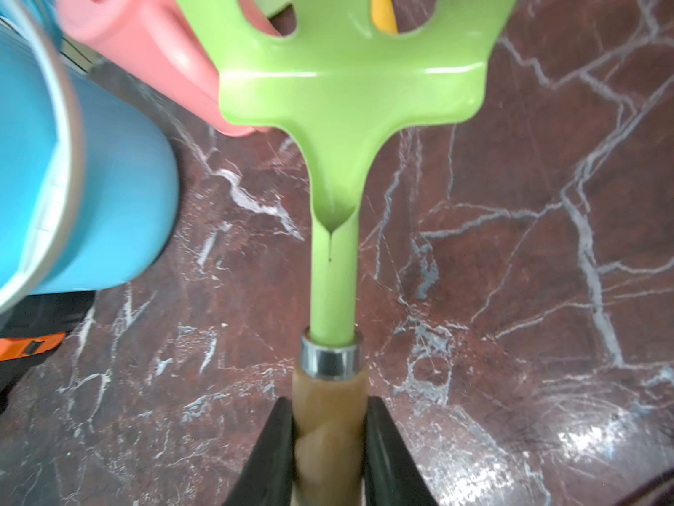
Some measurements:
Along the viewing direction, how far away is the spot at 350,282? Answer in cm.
7.8 cm
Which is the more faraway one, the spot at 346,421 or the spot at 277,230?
the spot at 277,230
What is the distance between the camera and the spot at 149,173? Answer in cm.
23.4 cm
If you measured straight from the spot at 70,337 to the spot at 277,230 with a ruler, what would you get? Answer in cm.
31.2 cm
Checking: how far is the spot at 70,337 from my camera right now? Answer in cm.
33.2 cm
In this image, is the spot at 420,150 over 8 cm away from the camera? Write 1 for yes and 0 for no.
1
